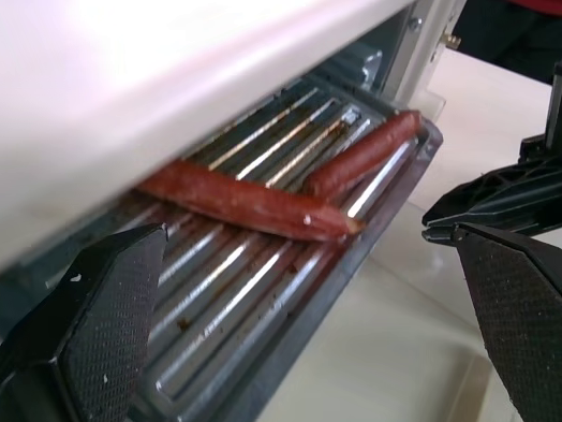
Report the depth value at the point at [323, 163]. The depth of the point at [323, 163] is 21.2 centimeters.
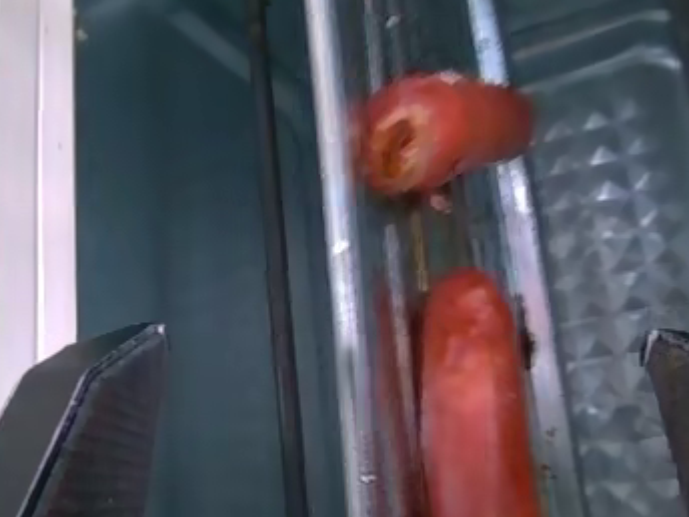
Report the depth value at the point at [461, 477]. The depth of the point at [461, 477] is 10.8 centimeters.
